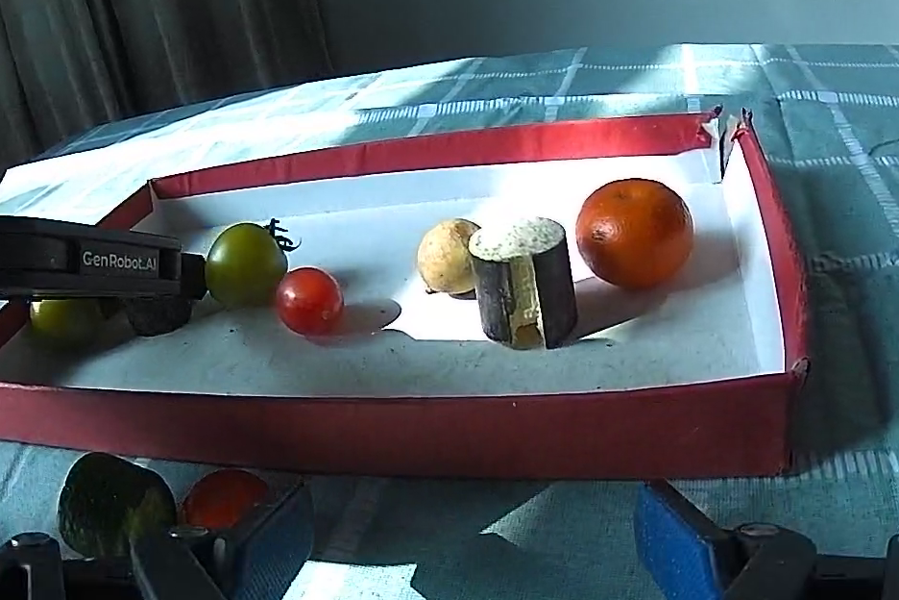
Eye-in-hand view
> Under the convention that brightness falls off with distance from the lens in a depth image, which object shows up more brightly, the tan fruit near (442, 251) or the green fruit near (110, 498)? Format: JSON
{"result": "the green fruit"}
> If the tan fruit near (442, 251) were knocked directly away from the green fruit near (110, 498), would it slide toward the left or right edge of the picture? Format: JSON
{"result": "right"}
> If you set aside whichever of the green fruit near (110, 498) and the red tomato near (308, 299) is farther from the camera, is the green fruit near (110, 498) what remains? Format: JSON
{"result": "yes"}
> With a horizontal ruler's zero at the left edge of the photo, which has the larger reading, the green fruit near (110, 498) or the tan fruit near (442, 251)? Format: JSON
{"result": "the tan fruit"}
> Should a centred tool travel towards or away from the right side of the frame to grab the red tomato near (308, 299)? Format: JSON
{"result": "away from"}
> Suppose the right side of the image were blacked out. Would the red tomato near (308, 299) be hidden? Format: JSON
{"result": "no"}
